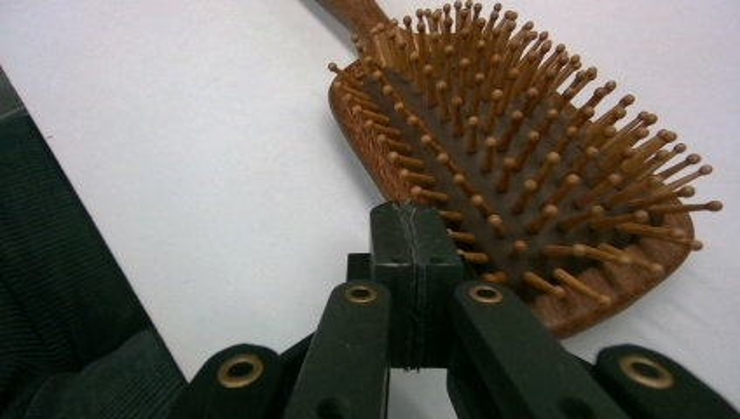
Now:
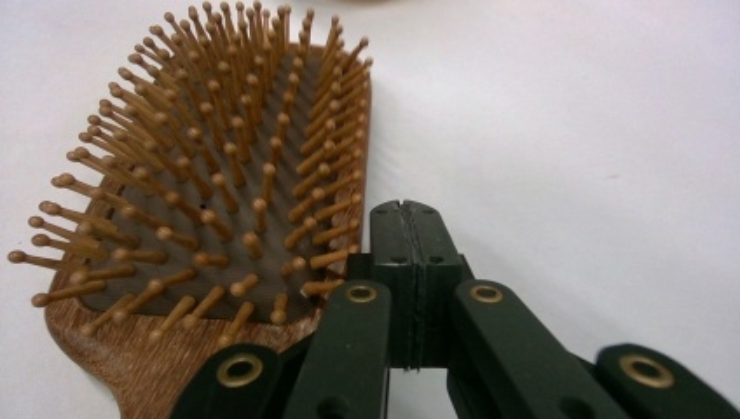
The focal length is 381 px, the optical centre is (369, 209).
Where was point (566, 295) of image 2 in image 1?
[738, 134]
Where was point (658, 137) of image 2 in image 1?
out of view
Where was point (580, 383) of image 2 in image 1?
on the gripper
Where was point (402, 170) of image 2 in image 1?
[586, 56]
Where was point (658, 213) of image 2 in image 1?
out of view
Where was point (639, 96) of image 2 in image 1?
out of view
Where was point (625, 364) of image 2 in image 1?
on the gripper
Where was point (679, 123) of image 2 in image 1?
out of view
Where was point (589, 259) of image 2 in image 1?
out of view
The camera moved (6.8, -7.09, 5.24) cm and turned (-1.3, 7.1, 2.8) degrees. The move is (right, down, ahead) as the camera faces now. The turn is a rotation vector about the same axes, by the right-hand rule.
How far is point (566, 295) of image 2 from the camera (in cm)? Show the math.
In image 1: (738, 134)
Lens distortion: small
Corrected for the turn = (738, 134) rotated by (1.3, -7.1, -2.8) degrees = (654, 118)
Shift in y = 118 - 295 = -177 px
Pixels from centre = 118 - 209 = -91 px
Depth = (focal length * move down - pixels from centre * move ahead) / shift = (381 * (-7.09) - (-91) * 5.24) / (-177) = (-2701.29 - (-476.84)) / (-177) = -2224.45 / (-177) = 12.6 cm
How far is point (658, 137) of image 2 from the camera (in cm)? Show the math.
In image 1: out of view, so can't triangulate
Estimated depth ≈ 16.6 cm
